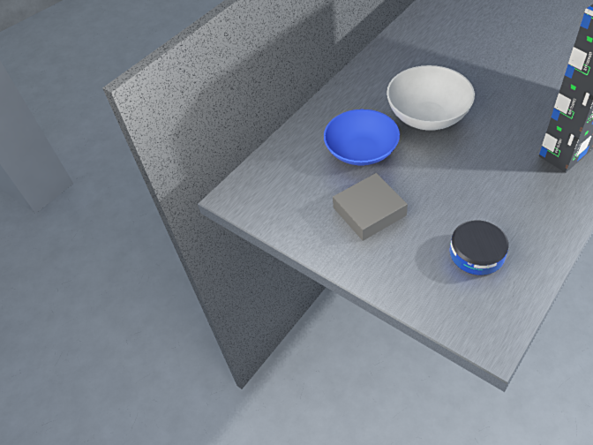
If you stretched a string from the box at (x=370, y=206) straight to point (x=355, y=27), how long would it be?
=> Roughly 0.63 m
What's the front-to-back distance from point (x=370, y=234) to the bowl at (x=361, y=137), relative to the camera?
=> Roughly 0.14 m
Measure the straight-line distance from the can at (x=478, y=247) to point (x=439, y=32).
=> Roughly 0.60 m
